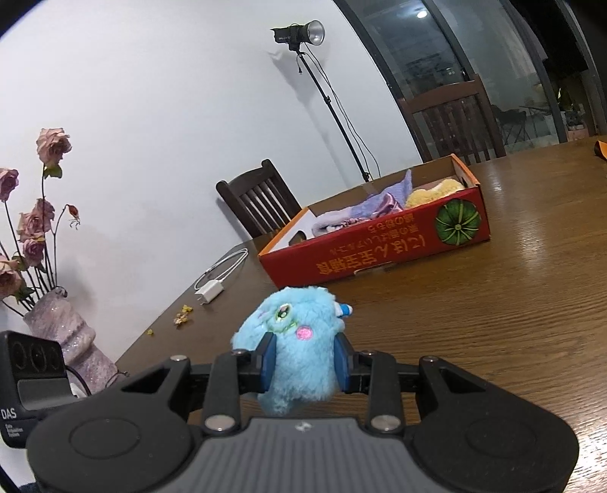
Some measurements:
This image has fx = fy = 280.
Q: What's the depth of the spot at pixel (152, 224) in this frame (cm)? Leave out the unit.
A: 75.5
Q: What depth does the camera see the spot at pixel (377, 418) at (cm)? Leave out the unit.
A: 5.7
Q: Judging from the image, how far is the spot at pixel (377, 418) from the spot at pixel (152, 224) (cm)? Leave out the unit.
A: 86.2
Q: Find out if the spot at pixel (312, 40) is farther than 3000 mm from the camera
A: no
